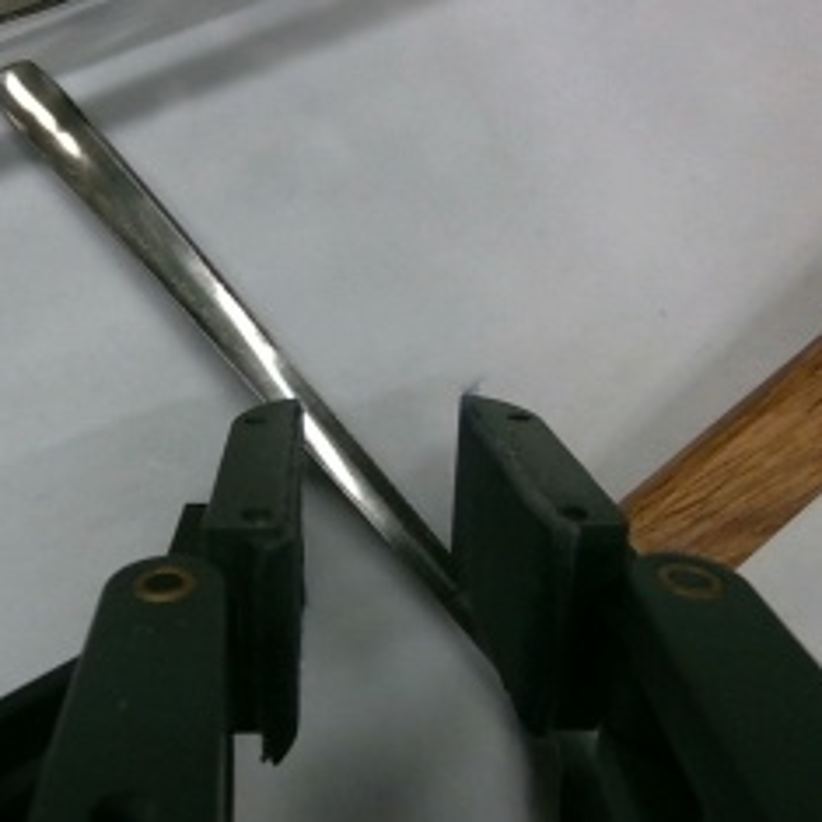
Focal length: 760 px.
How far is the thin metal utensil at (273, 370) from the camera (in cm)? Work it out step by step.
Physical span ≈ 10.8 cm
Endpoints: (5, 70), (452, 571)
Span in pixels = √((452 − 5)² + (571 − 70)²) = 671 px
Depth = focal length × physical span ÷ span in pixels = 760 × 10.8 ÷ 671 = 12.2 cm
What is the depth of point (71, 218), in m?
0.121
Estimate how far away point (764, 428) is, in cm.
10.1
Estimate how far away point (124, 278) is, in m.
0.119
